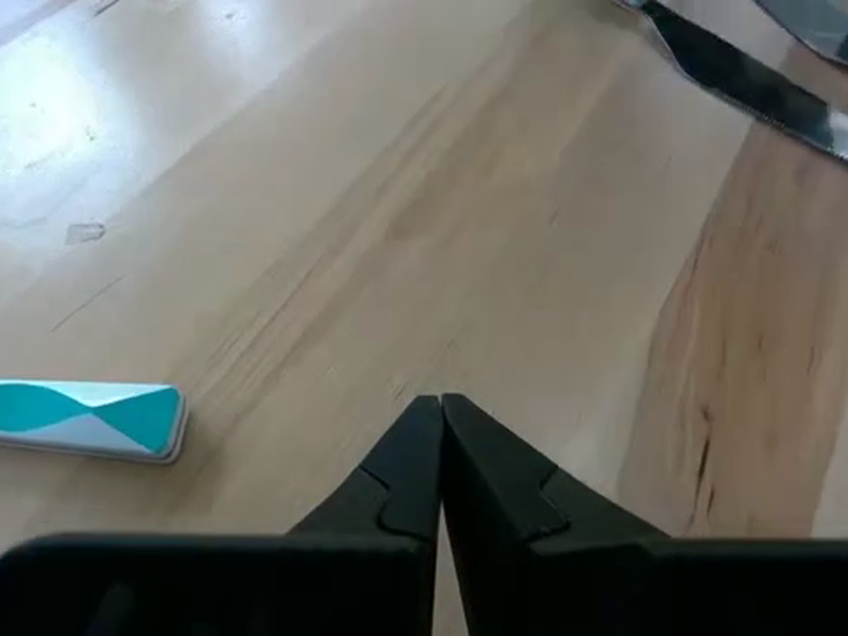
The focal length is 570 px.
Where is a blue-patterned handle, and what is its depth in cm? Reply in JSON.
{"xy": [103, 417], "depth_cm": 11.4}
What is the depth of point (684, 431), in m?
0.12
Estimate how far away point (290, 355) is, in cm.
13.4
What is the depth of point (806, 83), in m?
0.19
